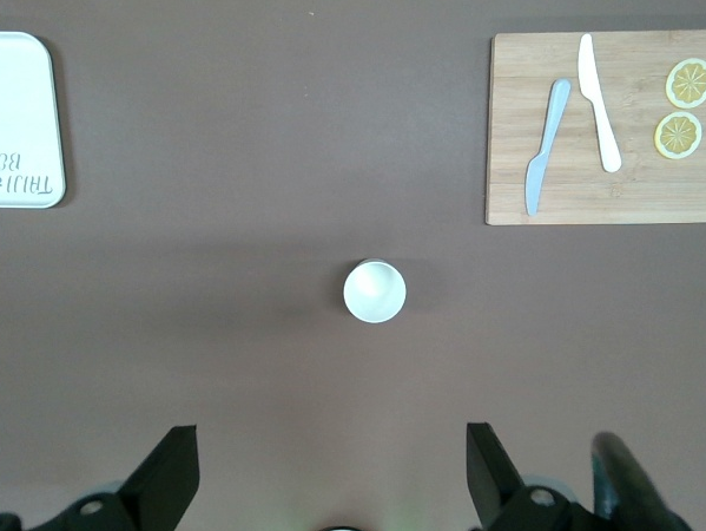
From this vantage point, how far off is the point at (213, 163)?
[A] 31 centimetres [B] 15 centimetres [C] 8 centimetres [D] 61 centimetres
D

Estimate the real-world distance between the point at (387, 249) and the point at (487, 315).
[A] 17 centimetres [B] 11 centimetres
A

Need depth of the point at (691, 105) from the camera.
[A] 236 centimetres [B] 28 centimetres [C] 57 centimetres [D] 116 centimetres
C

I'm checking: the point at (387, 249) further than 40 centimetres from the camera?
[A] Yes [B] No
A

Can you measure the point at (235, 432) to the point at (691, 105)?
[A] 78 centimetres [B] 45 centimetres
A

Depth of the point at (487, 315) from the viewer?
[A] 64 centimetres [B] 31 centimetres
A

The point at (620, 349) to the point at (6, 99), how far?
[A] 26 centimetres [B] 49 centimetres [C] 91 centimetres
C

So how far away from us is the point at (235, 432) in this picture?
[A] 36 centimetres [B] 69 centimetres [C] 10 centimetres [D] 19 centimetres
B

